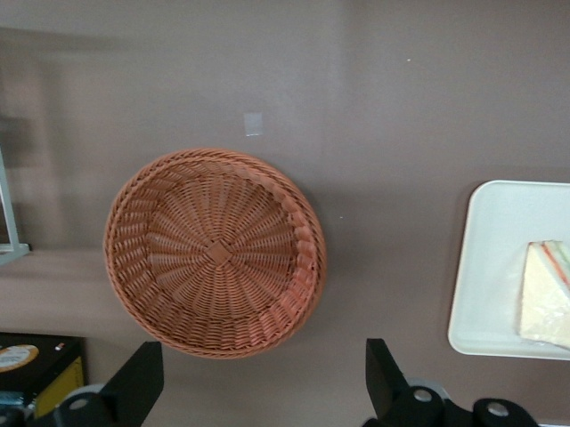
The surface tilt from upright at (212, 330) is 34°.
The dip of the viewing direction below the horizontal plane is 77°.
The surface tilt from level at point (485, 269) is 1°.
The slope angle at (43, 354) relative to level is 89°.
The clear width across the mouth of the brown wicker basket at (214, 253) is 27 cm.
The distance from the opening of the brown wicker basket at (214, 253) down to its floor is 5 cm.
